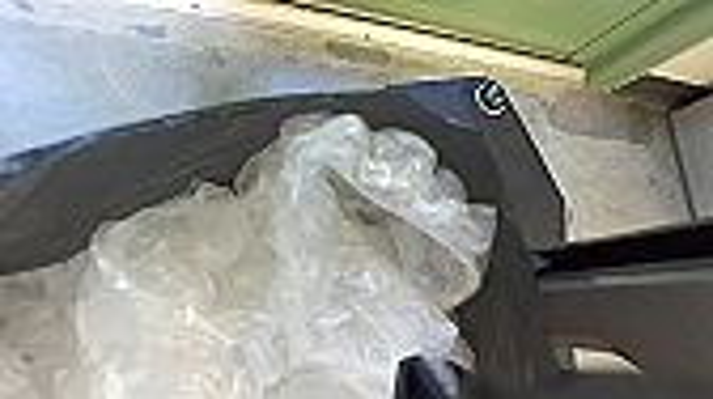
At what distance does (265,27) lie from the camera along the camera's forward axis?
81.9cm

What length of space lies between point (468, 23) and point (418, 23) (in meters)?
0.169

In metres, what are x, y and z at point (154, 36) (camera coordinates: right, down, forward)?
(-0.384, -0.313, 0.734)

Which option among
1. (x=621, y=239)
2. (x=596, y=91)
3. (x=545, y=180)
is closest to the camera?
(x=621, y=239)

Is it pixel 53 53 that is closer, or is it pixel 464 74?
pixel 53 53

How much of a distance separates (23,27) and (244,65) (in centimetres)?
36.4

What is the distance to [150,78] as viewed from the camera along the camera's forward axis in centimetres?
71.3

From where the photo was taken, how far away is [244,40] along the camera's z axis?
79.5 centimetres

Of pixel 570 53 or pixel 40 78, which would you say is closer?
pixel 40 78

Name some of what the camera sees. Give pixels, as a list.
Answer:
- bag (316,265)

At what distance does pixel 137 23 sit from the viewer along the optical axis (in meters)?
0.728

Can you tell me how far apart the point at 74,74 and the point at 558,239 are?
2.765ft

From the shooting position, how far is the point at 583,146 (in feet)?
3.761

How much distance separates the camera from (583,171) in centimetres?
111.4

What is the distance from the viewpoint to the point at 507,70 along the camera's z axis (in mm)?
1093

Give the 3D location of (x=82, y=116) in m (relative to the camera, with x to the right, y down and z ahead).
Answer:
(-0.468, -0.142, 0.659)

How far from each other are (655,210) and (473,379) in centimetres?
140.5

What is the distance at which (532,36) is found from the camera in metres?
1.160
